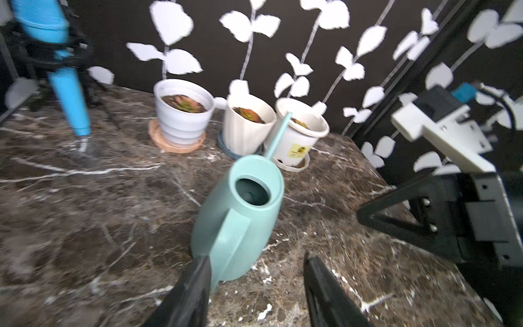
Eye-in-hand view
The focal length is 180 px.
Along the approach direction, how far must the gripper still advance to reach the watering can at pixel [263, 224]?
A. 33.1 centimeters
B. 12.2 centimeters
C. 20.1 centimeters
B
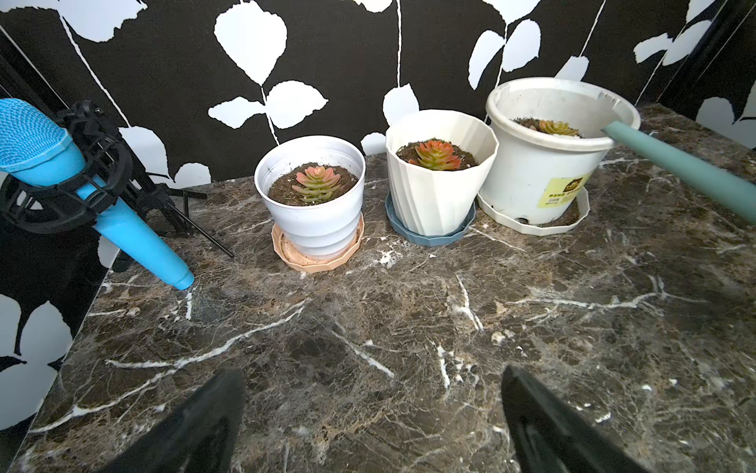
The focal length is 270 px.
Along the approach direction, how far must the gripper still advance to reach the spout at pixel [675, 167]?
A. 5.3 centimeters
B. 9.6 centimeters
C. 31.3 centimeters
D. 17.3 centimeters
D
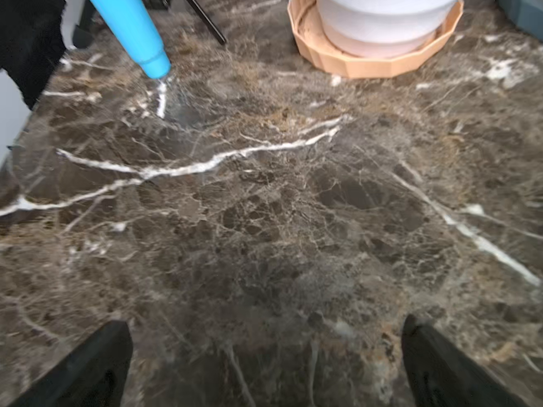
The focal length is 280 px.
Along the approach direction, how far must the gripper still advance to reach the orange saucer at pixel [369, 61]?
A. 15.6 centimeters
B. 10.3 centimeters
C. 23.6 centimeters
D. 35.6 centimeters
A
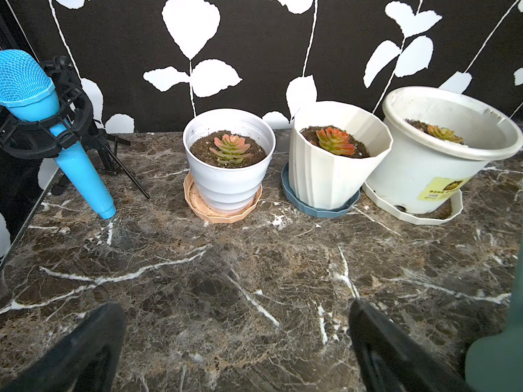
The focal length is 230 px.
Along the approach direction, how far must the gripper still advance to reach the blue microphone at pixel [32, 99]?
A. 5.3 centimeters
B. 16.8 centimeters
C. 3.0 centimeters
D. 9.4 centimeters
B
